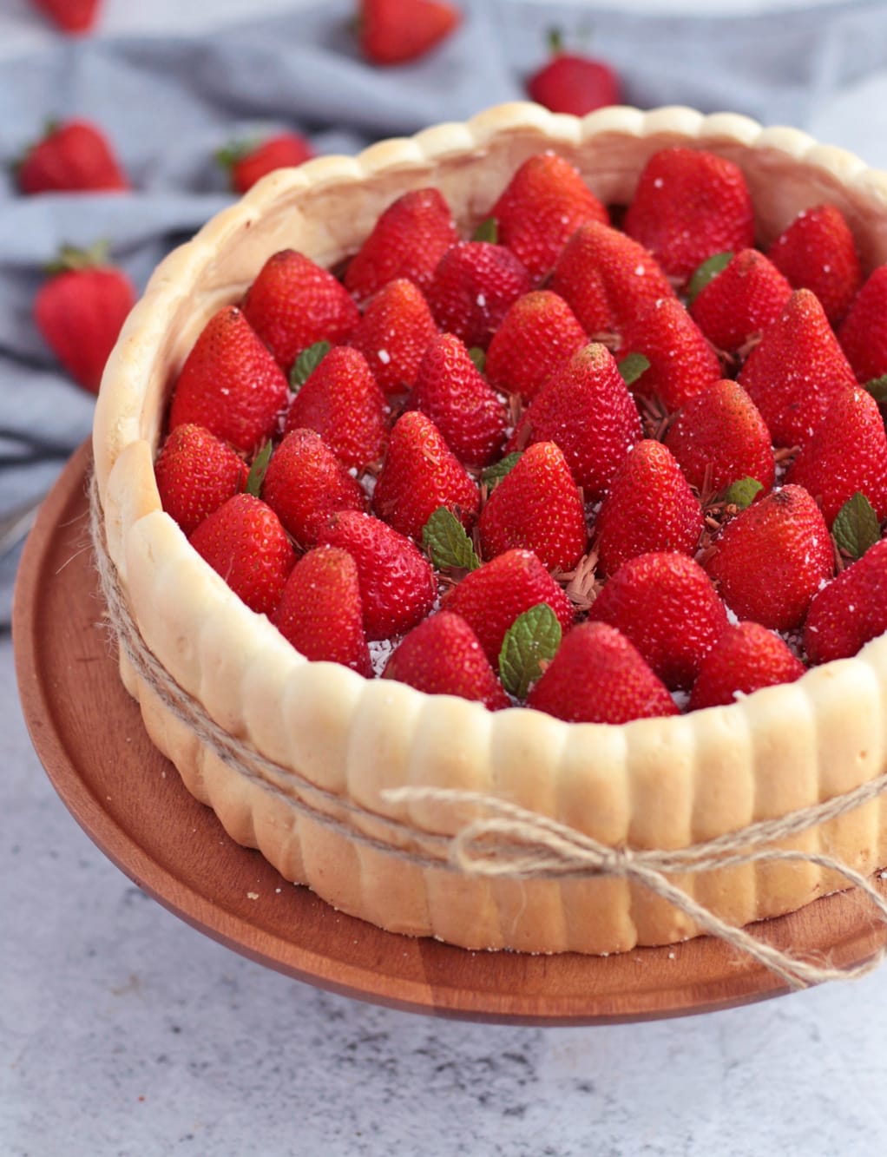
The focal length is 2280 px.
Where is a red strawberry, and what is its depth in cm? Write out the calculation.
Position in the image: (584, 417)
Edges: (580, 350), (592, 500)
Span in the image = sqrt((592 - 580)^2 + (500 - 350)^2) = 150 px
Real span: about 3.7 cm
Distance = focal length * real span / span in the image = 2280 * 3.7 / 150 = 56.2 cm
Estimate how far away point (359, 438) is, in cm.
58.0
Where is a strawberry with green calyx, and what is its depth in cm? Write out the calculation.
Position in the image: (83, 312)
Edges: (80, 384), (86, 250)
Span in the image = sqrt((86 - 80)^2 + (384 - 250)^2) = 134 px
Real span: about 4.5 cm
Distance = focal length * real span / span in the image = 2280 * 4.5 / 134 = 76.6 cm
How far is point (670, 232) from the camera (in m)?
0.636
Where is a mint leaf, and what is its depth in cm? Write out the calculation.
Position in the image: (528, 648)
Edges: (509, 691), (547, 604)
Span in the image = sqrt((547 - 509)^2 + (691 - 604)^2) = 95 px
Real span: about 2.1 cm
Distance = focal length * real span / span in the image = 2280 * 2.1 / 95 = 50.4 cm
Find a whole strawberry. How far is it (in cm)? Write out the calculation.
Position in the image: (796, 371)
Edges: (785, 445), (809, 289)
Span in the image = sqrt((809 - 785)^2 + (445 - 289)^2) = 158 px
Real span: about 4.0 cm
Distance = focal length * real span / span in the image = 2280 * 4.0 / 158 = 57.7 cm
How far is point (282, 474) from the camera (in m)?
0.557
